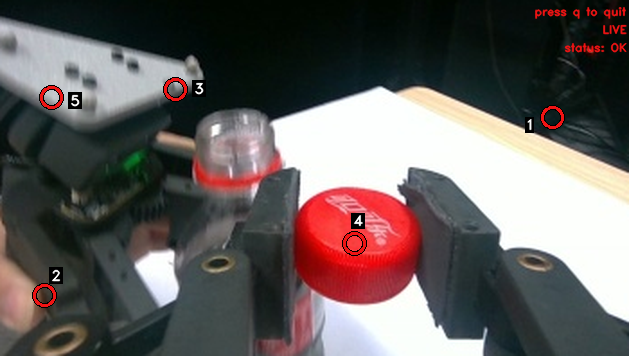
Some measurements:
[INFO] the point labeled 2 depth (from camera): 6 inches
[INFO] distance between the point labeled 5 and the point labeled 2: 3 inches
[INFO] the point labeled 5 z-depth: 5 inches
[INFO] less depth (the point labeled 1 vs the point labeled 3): The point labeled 3
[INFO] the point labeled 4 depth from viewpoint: 3 inches
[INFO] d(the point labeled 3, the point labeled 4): 4 inches
